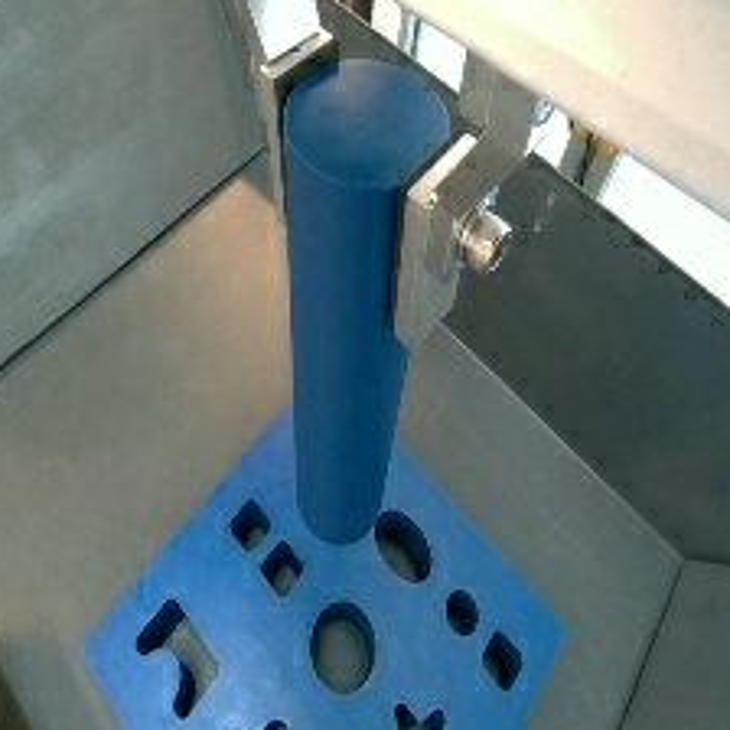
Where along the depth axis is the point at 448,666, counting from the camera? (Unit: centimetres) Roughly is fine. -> About 34 cm
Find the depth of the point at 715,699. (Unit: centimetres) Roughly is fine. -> About 35 cm
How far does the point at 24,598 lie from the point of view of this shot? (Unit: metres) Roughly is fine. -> About 0.37 m
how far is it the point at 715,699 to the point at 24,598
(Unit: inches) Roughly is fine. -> About 19 in
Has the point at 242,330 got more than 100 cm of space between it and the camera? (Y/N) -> N
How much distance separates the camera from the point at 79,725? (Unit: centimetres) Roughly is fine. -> About 34 cm
